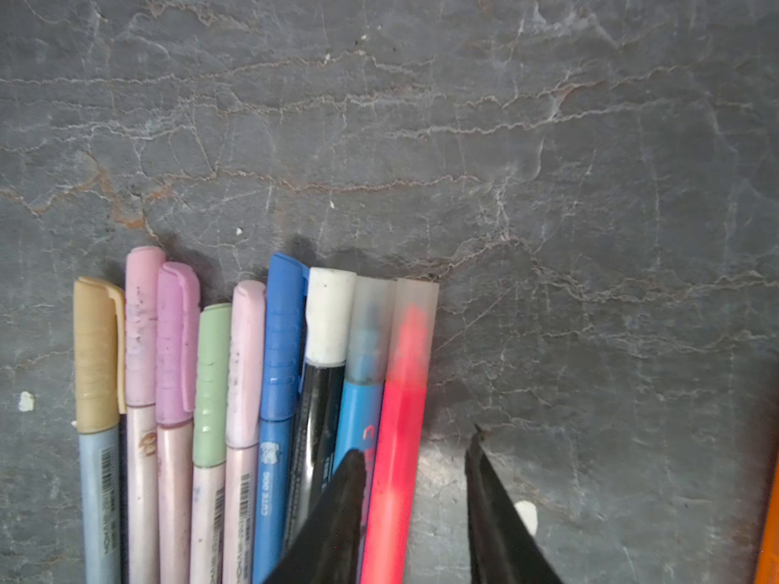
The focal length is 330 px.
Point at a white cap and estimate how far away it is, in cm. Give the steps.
Position in the image: (329, 297)
Opposite edges: (305, 315), (349, 320)
Size in pixels = sqrt((349 - 305)^2 + (320 - 315)^2) = 44 px
True size: about 1.6 cm
Depth = focal length * true size / size in pixels = 330 * 1.6 / 44 = 12.0 cm
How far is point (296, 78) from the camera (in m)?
0.131
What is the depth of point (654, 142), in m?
0.116
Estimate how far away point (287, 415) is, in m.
0.125
